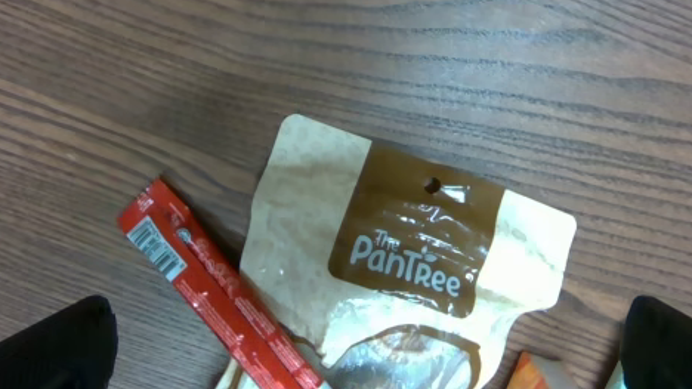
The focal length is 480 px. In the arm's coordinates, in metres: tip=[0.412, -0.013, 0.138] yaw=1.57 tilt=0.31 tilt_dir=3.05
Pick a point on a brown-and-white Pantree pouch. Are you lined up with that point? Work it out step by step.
Brown-and-white Pantree pouch: pixel (399, 258)
Where the gripper would land: (351, 185)
Offset right in the picture ~ 0.022 m
Offset up in the picture ~ -0.032 m
Picture right, in the arm's axes = (cos(yaw), sin(yaw)) = (cos(1.57), sin(1.57)) = (0.001, 1.000)
Picture up, in the arm's axes = (-sin(yaw), cos(yaw)) = (-1.000, 0.001)
Move = offset right * picture right + offset up * picture up = 0.022 * (0.001, 1.000) + (-0.032) * (-1.000, 0.001) = (0.032, 0.022) m
Goal = tip + move = (0.412, -0.013) + (0.032, 0.022) = (0.444, 0.009) m
Distance to move = sqrt(0.032**2 + 0.022**2) = 0.039 m
Lined up (within 0.02 m)? 0.039 >= 0.02, so no
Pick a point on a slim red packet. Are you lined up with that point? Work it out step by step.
Slim red packet: pixel (160, 227)
Where the gripper would land: (351, 185)
Offset right in the picture ~ -0.093 m
Offset up in the picture ~ -0.022 m
Picture right, in the arm's axes = (cos(yaw), sin(yaw)) = (cos(1.57), sin(1.57)) = (0.001, 1.000)
Picture up, in the arm's axes = (-sin(yaw), cos(yaw)) = (-1.000, 0.001)
Move = offset right * picture right + offset up * picture up = -0.093 * (0.001, 1.000) + (-0.022) * (-1.000, 0.001) = (0.022, -0.093) m
Goal = tip + move = (0.412, -0.013) + (0.022, -0.093) = (0.434, -0.106) m
Distance to move = sqrt(0.022**2 + (-0.093)**2) = 0.096 m
Lined up (within 0.02 m)? 0.096 >= 0.02, so no
